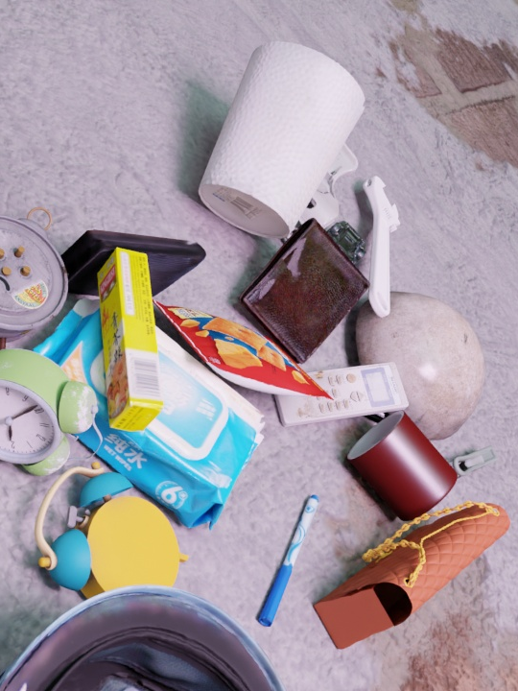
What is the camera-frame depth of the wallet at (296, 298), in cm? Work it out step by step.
Edges: (341, 248), (267, 333)
Physical size across the view ≈ 11.5 cm
Size in pixels = √((341 - 267)² + (333 - 248)²) = 113 px
Focal length ≈ 880 px
Depth = focal length · physical size / size in pixels = 880 · 11.5 / 113 = 89.6 cm
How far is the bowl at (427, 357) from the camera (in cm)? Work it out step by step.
Edges: (365, 303), (468, 417)
Physical size across the view ≈ 17.1 cm
Size in pixels = √((468 - 365)² + (417 - 303)²) = 154 px
Depth = focal length · physical size / size in pixels = 880 · 17.1 / 154 = 97.7 cm
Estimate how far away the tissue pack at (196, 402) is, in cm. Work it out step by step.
Edges: (47, 336), (233, 487)
Physical size across the view ≈ 20.0 cm
Size in pixels = √((233 - 47)² + (487 - 336)²) = 240 px
Depth = focal length · physical size / size in pixels = 880 · 20.0 / 240 = 73.3 cm
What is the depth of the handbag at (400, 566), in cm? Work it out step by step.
Edges: (334, 645), (497, 504)
Physical size across the view ≈ 19.5 cm
Size in pixels = √((497 - 334)² + (645 - 504)²) = 216 px
Depth = focal length · physical size / size in pixels = 880 · 19.5 / 216 = 79.4 cm
